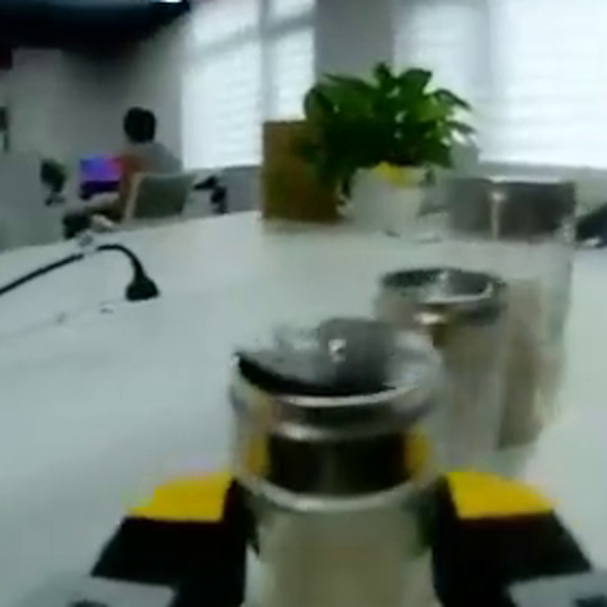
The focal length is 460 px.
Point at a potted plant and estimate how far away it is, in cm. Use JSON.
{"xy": [379, 129], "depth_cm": 91.6}
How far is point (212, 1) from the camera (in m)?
3.524
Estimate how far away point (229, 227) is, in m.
1.040
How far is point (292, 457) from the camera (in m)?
0.078
